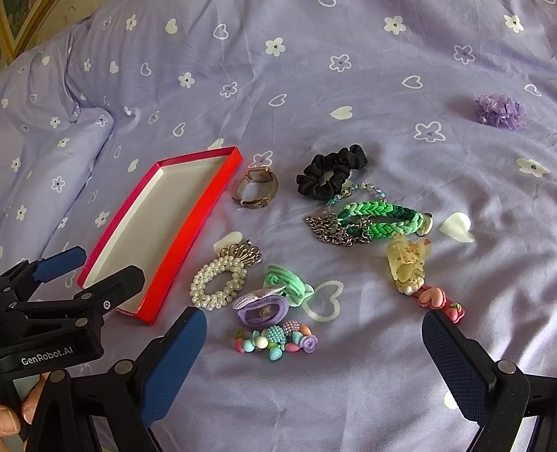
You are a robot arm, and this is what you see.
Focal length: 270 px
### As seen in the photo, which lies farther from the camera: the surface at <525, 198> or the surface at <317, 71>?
the surface at <317, 71>

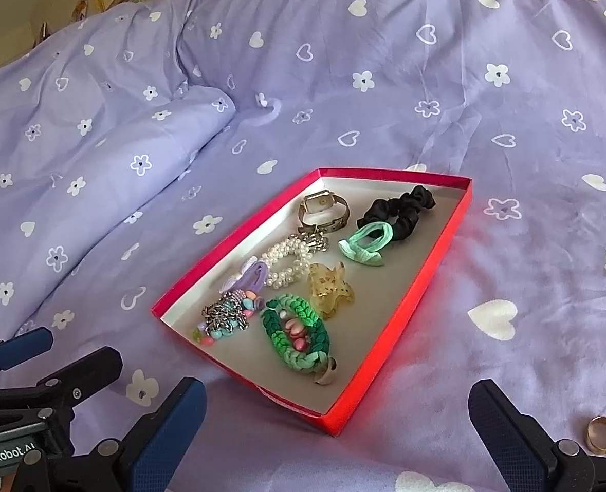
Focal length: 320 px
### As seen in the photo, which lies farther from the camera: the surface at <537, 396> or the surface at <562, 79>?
the surface at <562, 79>

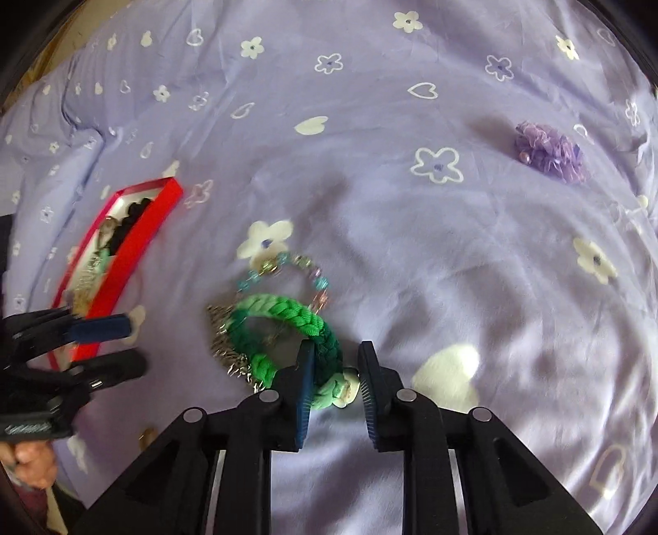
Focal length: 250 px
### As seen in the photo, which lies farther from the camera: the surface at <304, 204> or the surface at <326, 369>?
the surface at <304, 204>

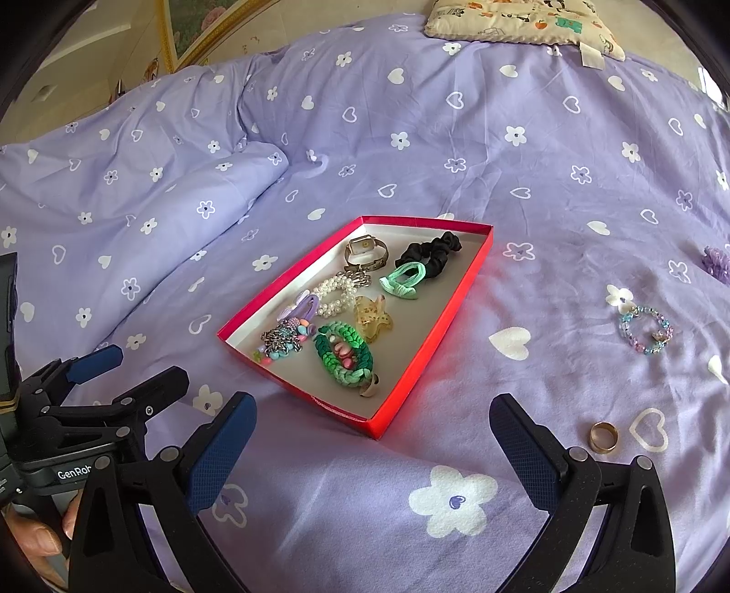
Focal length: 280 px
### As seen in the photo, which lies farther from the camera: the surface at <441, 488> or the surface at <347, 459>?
the surface at <347, 459>

